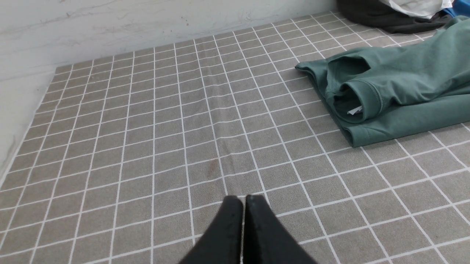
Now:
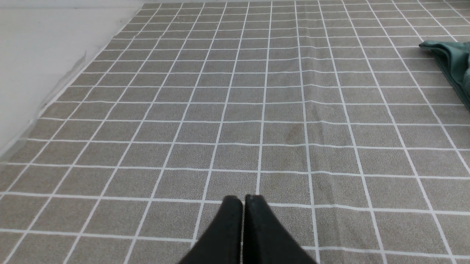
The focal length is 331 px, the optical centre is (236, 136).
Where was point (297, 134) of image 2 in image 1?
[214, 170]
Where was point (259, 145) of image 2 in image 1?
[187, 186]
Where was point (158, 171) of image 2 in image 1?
[110, 231]
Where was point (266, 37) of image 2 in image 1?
[176, 82]
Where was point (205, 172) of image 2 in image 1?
[149, 222]
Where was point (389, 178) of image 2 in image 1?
[283, 189]
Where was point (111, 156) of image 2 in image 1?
[66, 230]
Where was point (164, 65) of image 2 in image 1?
[91, 130]
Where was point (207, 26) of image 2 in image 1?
[121, 81]
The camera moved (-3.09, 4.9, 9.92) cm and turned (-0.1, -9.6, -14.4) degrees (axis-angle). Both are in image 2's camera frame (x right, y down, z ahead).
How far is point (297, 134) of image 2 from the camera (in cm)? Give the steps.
In image 1: (214, 170)
Lens distortion: small
With the camera's turn undone = (214, 170) rotated by (0.1, 9.6, 14.4) degrees = (261, 170)
Parallax in x = 261 - 297 = -36 px
Pixels from centre = 261 - 236 = 25 px
Depth = (focal length · move right - pixels from centre · move ahead) / parallax = (331 · (-3.09) - 25 · 9.92) / (-36) = (-1022.79 - 248) / (-36) = -1270.79 / (-36) = 35.3 cm
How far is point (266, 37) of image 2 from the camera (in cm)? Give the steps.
In image 1: (176, 82)
Lens distortion: small
With the camera's turn undone = (176, 82) rotated by (0.1, 9.6, 14.4) degrees = (247, 76)
Parallax in y = 76 - 37 = 39 px
Pixels from centre = 76 - 136 = -60 px
Depth = (focal length · move down - pixels from centre · move ahead) / parallax = (331 · 4.9 - (-60) · 9.92) / 39 = (1621.9 - (-595.2)) / 39 = 2217.1 / 39 = 56.8 cm
